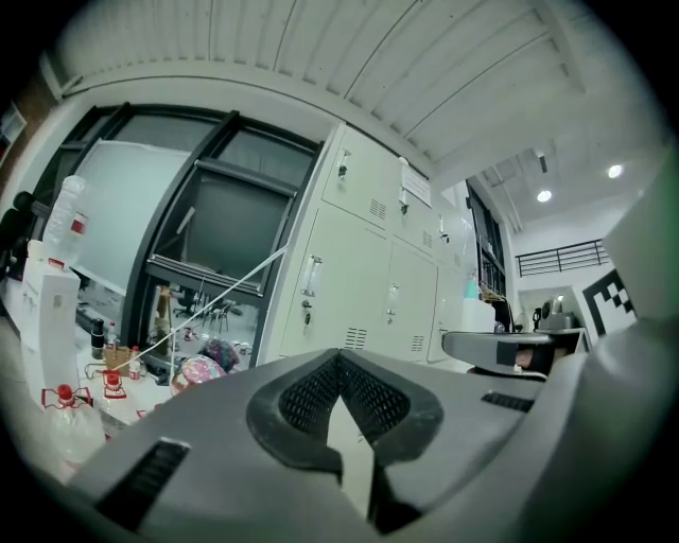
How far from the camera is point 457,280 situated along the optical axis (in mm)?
749

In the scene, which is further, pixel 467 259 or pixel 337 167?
pixel 467 259

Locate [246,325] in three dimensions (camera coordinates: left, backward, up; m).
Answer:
(0.691, -1.071, -0.406)

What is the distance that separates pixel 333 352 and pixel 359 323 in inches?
14.73

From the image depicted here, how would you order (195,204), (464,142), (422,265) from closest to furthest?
(422,265) → (195,204) → (464,142)

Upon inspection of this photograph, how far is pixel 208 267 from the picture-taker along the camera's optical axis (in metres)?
0.938

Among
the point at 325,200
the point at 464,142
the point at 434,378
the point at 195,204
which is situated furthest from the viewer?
the point at 464,142

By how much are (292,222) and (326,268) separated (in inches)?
32.03

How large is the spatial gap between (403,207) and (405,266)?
0.791ft

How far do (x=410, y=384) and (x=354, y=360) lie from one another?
1.52 inches

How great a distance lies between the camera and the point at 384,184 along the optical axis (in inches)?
23.32

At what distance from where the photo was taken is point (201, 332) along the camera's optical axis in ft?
3.200

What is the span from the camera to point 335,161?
505 millimetres

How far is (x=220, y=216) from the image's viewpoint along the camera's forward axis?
3.224ft

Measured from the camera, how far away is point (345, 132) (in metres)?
0.553

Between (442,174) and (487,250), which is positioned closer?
(442,174)

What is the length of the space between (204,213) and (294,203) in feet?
2.306

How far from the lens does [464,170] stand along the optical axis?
4.185 ft

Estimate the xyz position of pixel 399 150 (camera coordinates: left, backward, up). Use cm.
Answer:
(-62.6, -137.2, 125.8)

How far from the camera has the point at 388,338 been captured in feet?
1.634

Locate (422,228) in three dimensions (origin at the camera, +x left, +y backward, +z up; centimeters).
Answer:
(-37.5, -65.8, 19.1)

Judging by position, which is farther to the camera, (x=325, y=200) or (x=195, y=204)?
(x=195, y=204)

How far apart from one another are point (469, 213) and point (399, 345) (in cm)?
270.5
